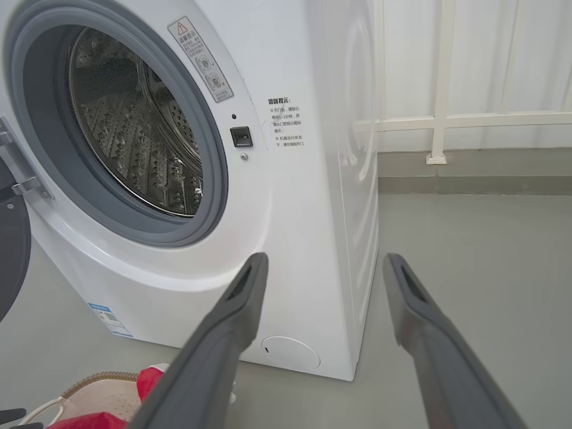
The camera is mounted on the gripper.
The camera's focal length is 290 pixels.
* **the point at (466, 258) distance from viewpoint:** 67.9 centimetres
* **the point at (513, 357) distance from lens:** 45.3 centimetres
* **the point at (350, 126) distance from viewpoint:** 34.3 centimetres
